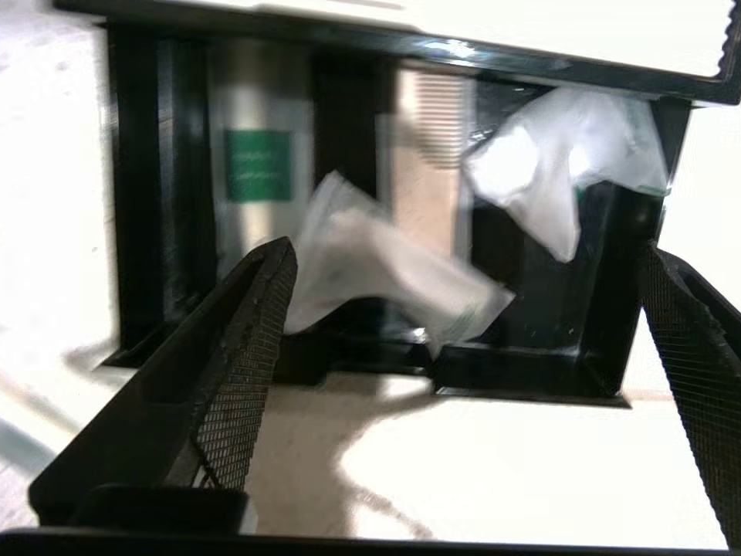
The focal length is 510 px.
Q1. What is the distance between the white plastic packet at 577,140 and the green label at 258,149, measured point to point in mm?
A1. 123 mm.

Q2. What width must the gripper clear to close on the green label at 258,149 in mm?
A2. 24 mm.

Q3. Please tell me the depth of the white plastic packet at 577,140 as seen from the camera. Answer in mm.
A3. 193 mm.

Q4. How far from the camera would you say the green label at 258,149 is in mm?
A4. 196 mm.

